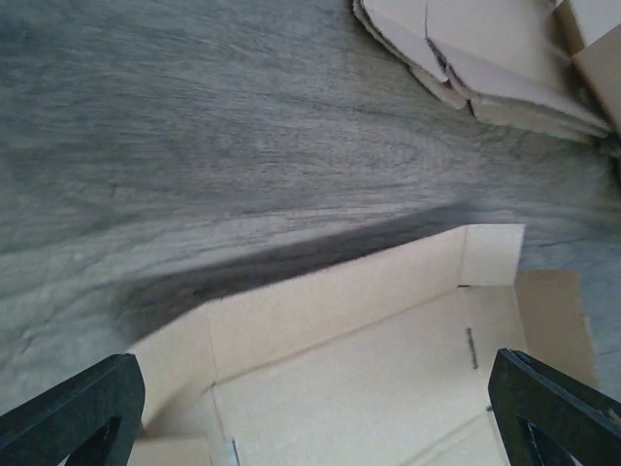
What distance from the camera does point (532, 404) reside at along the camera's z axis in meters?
0.077

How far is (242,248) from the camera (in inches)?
8.03

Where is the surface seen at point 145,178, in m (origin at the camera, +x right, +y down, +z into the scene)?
(-0.083, -0.029, 0.186)

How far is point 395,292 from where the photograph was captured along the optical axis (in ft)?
0.760

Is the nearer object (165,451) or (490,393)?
(490,393)

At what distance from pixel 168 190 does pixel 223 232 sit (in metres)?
0.034

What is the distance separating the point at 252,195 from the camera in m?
0.209

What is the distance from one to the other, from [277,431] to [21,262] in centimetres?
14.8

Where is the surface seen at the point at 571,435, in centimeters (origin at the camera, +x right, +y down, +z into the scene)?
(4.5, 3.5, 6.6)

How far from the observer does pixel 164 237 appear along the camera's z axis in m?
0.187

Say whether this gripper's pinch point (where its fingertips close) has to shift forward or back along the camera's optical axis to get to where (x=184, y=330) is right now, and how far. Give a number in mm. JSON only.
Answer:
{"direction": "forward", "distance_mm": 70}

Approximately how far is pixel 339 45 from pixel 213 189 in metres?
0.126

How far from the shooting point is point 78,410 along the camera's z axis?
70 millimetres

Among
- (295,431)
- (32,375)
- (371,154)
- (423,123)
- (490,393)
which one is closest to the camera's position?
(490,393)

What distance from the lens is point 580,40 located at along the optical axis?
1.047 ft

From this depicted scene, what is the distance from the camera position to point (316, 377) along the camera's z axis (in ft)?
0.713

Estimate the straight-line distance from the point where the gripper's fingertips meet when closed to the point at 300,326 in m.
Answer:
0.112

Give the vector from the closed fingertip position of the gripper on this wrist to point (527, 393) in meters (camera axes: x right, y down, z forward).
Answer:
(0.044, -0.002, -0.016)

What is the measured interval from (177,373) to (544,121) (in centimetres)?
33.1

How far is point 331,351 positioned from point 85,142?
168 millimetres

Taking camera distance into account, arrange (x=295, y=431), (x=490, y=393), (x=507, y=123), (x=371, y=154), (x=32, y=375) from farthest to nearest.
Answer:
(x=507, y=123) > (x=371, y=154) > (x=295, y=431) > (x=32, y=375) > (x=490, y=393)

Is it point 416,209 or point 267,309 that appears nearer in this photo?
point 267,309

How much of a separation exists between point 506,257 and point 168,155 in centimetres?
22.0

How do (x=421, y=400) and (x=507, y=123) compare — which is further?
(x=507, y=123)

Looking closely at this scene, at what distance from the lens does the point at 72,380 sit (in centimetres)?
7.6

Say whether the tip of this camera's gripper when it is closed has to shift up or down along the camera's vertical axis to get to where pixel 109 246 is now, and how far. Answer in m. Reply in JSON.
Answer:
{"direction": "up", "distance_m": 0.030}

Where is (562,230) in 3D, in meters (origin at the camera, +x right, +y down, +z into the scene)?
(0.217, -0.005, 0.329)
